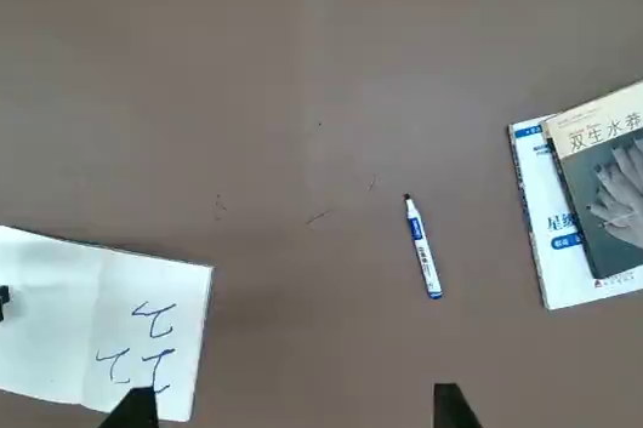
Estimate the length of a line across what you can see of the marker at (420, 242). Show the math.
Physical size ≈ 13.7 cm
Endpoints: (407, 194), (437, 299)
Size in pixels = √((437 - 407)² + (299 - 194)²) = 109 px
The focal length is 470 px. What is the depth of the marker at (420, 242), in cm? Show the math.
Depth = focal length · physical size / size in pixels = 470 · 13.7 / 109 = 59.1 cm
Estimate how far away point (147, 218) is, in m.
0.594
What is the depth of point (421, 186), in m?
0.585
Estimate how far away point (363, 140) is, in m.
0.580
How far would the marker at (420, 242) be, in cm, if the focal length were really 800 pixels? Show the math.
Depth = focal length · physical size / size in pixels = 800 · 13.7 / 109 = 100.6 cm
